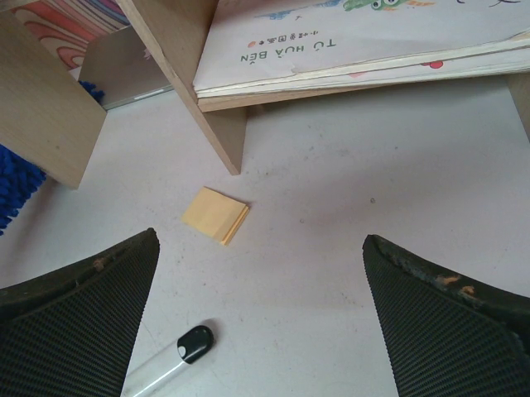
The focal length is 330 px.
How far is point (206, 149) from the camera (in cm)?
44.4
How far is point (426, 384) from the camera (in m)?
0.094
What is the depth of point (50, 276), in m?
0.091
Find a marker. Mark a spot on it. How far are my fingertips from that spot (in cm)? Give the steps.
Where the fingertips would meet: pixel (260, 240), depth ≈ 14.9 cm
Marker: pixel (175, 359), depth ≈ 30.7 cm
Forward = object depth - fingertip depth = 30.7 - 14.9 = 15.8 cm
Right of the fingertips ≈ -8.1 cm
Down from the fingertips ≈ 13.1 cm
Total distance = √(forward² + right² + down²) = √(15.8² + (-8.1)² + 13.1²) = 22.1 cm
